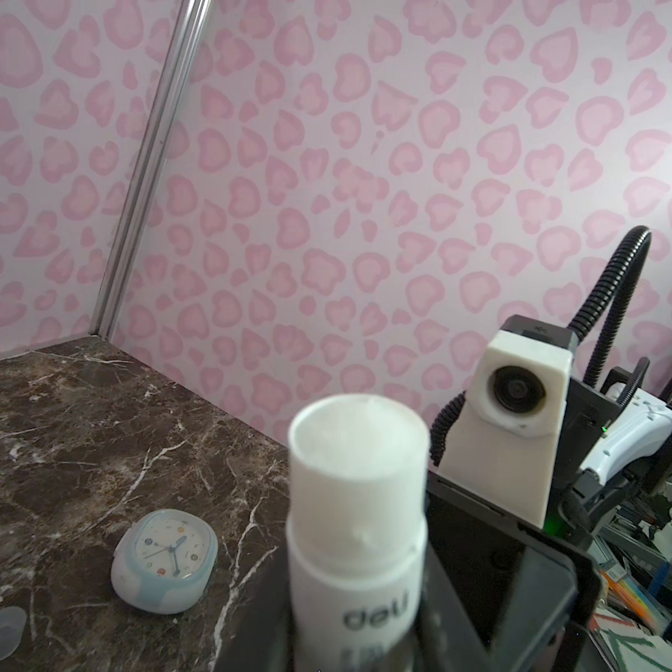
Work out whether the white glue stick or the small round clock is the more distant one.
Looks like the small round clock.
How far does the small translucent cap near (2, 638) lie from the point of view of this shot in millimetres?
Around 312 mm.
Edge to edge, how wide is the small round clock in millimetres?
About 100 mm, judging by the image.
